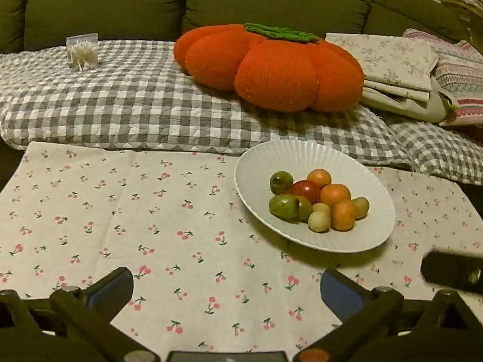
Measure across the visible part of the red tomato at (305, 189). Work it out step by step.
Physical span ~ 3.7 cm
Endpoints: (293, 183), (319, 196)
Span in pixels = sqrt((319 - 293)**2 + (196 - 183)**2) = 29 px
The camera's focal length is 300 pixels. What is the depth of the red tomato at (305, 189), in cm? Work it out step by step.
Distance from the camera = focal length * physical span / span in pixels = 300 * 3.7 / 29 = 38.3 cm
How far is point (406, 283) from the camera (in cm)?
29.7
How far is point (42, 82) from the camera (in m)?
0.46
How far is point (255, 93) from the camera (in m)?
0.41
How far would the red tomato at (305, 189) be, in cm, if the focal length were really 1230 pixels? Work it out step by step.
Distance from the camera = focal length * physical span / span in pixels = 1230 * 3.7 / 29 = 156.9 cm
